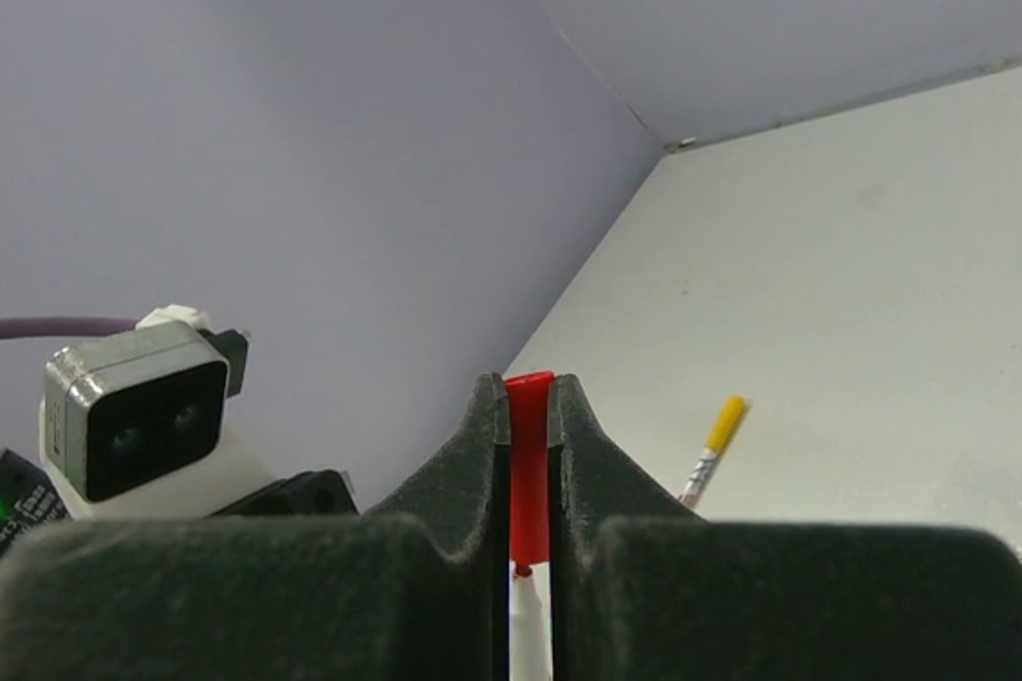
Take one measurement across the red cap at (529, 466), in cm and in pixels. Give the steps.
Physical size ≈ 3.4 cm
Opposite edges: (529, 374), (529, 564)
Apparent size = 564 − 374 = 190 px
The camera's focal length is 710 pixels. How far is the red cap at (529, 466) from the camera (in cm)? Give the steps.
Depth = focal length × physical size ÷ apparent size = 710 × 3.4 ÷ 190 = 12.7 cm
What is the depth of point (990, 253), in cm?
41.4
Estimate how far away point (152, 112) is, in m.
0.676
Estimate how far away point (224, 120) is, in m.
0.706
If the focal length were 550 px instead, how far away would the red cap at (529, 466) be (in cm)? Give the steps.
Depth = focal length × physical size ÷ apparent size = 550 × 3.4 ÷ 190 = 9.8 cm
